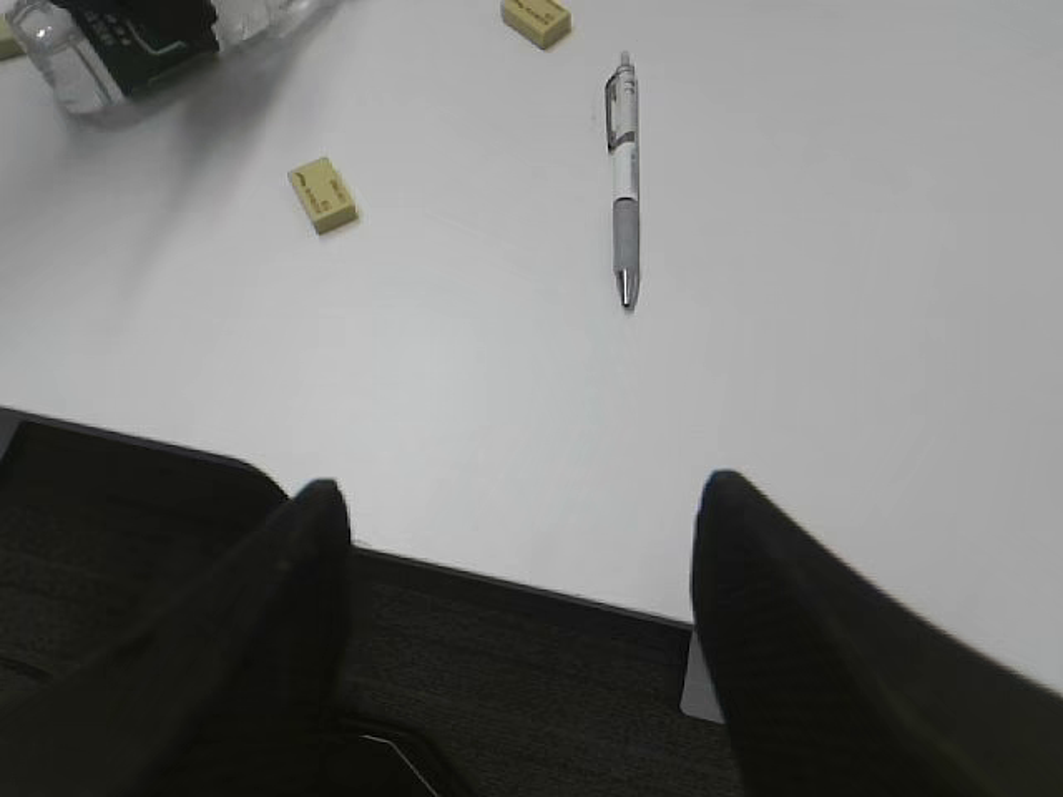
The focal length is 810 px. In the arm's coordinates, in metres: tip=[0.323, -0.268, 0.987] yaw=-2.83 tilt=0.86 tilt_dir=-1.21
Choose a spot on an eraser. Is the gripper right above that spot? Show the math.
Eraser: pixel (326, 200)
Going straight down, the gripper lands at: (557, 720)
Error right in the picture ≈ -0.100 m
Error up in the picture ≈ 0.205 m
Picture right, in the arm's axes = (cos(yaw), sin(yaw)) = (cos(-2.83), sin(-2.83)) = (-0.952, -0.307)
Picture up, in the arm's axes = (-sin(yaw), cos(yaw)) = (0.307, -0.952)
Move = error right × picture right + error up × picture up = -0.100 × (-0.952, -0.307) + 0.205 × (0.307, -0.952) = (0.158, -0.164) m
Goal = tip + move = (0.323, -0.268) + (0.158, -0.164) = (0.481, -0.432) m
Length of the move = √(0.158² + (-0.164)²) = 0.228 m
Lined up (within 0.02 m)? 0.228 ≥ 0.02, so no
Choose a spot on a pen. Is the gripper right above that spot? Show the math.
Pen: pixel (622, 90)
Going straight down, the gripper lands at: (557, 720)
Error right in the picture ≈ 0.043 m
Error up in the picture ≈ 0.270 m
Picture right, in the arm's axes = (cos(yaw), sin(yaw)) = (cos(-2.83), sin(-2.83)) = (-0.952, -0.307)
Picture up, in the arm's axes = (-sin(yaw), cos(yaw)) = (0.307, -0.952)
Move = error right × picture right + error up × picture up = 0.043 × (-0.952, -0.307) + 0.270 × (0.307, -0.952) = (0.042, -0.270) m
Goal = tip + move = (0.323, -0.268) + (0.042, -0.270) = (0.365, -0.538) m
Length of the move = √(0.042² + (-0.270)²) = 0.273 m
Lined up (within 0.02 m)? 0.273 ≥ 0.02, so no
